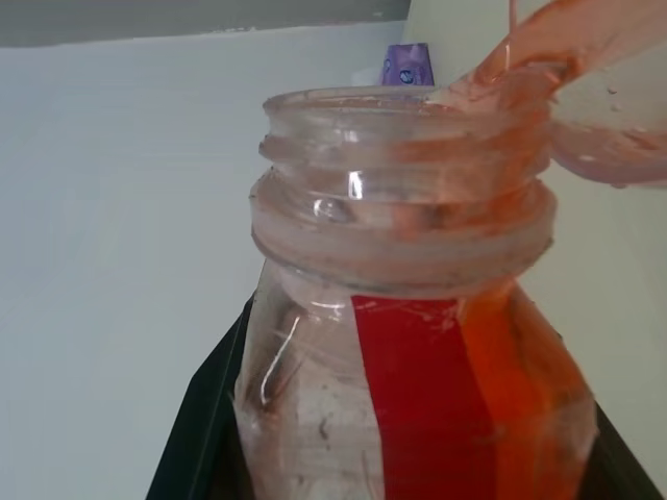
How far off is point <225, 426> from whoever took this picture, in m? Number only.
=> 0.065
